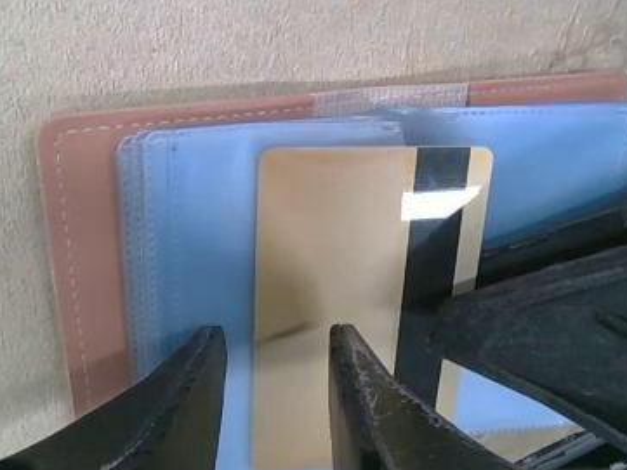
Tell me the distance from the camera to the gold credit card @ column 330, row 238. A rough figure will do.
about 15 cm
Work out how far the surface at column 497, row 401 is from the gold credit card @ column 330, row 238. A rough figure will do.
about 7 cm
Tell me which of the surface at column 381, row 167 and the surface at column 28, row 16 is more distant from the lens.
the surface at column 381, row 167
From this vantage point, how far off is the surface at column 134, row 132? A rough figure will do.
about 14 cm
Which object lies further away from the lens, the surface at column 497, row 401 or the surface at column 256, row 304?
the surface at column 497, row 401
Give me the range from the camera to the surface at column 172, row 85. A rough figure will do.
about 14 cm
